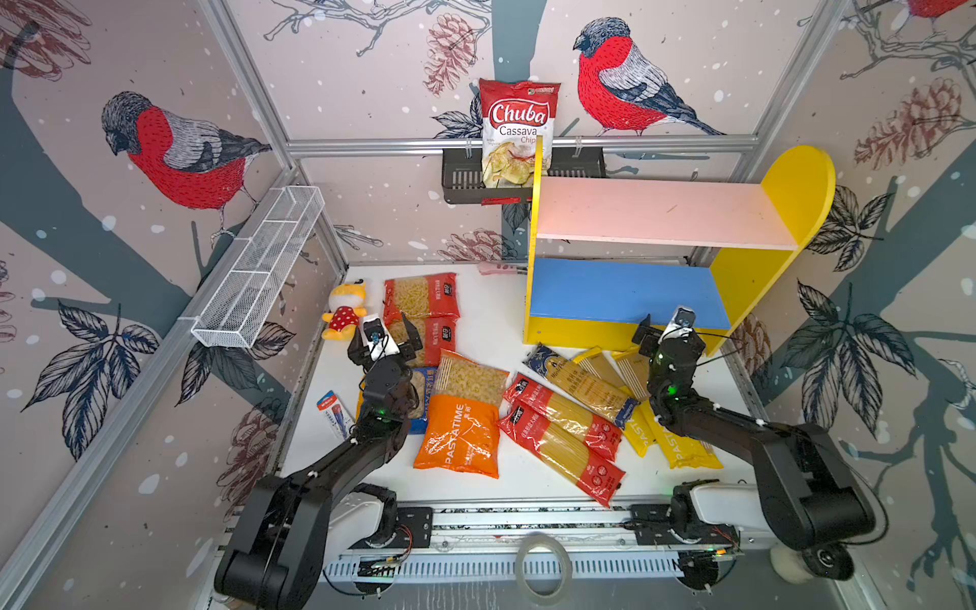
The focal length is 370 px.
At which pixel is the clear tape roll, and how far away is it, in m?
(540, 538), 0.738 m
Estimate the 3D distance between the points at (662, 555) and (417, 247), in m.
1.03
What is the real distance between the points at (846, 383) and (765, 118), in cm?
62.6
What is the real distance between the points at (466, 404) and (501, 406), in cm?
10.1
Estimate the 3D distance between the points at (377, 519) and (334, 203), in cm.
83.6
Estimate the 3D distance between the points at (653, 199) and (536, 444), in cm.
59.7
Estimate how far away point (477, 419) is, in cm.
83.3
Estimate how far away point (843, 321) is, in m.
0.72
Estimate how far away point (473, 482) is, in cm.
79.9
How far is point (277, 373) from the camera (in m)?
0.94
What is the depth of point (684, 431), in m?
0.64
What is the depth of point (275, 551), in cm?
40.6
